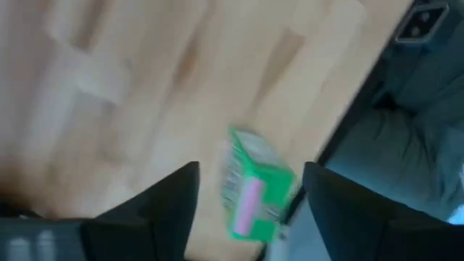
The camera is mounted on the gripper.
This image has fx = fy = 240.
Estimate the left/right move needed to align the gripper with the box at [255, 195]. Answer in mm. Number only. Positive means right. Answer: 8
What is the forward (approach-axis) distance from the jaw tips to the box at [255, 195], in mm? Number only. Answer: 69
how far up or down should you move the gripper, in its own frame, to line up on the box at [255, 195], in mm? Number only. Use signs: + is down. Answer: 60
